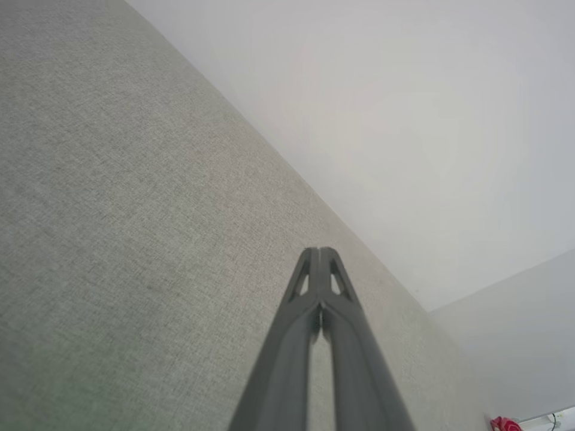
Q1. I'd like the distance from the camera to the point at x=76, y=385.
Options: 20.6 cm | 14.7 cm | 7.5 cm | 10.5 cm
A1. 14.7 cm

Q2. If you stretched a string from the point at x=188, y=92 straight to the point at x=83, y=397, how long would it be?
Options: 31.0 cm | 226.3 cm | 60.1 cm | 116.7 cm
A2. 31.0 cm

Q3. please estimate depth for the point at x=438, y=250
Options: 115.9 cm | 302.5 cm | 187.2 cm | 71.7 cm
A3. 71.7 cm

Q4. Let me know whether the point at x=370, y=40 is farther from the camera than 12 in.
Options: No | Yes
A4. Yes

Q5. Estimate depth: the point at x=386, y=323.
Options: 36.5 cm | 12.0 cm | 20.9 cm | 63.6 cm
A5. 36.5 cm

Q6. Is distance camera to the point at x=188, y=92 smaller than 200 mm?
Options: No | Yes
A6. No

